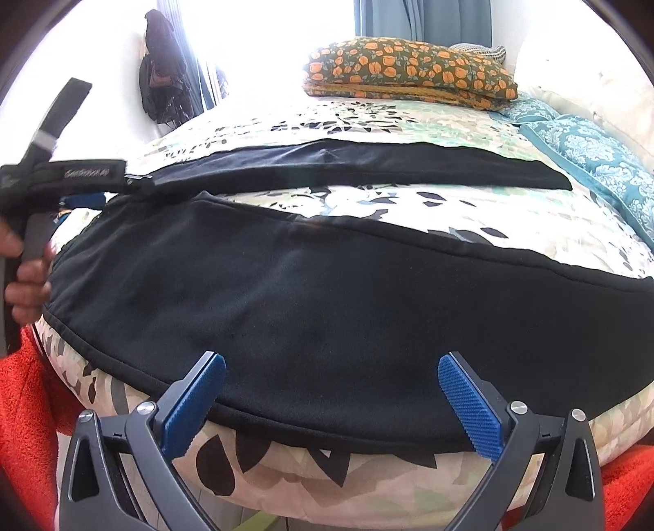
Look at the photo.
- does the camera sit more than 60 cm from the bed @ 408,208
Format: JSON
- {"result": false}
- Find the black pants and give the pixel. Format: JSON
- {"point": [318, 310]}
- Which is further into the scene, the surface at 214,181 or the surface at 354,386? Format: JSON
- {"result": "surface at 214,181"}
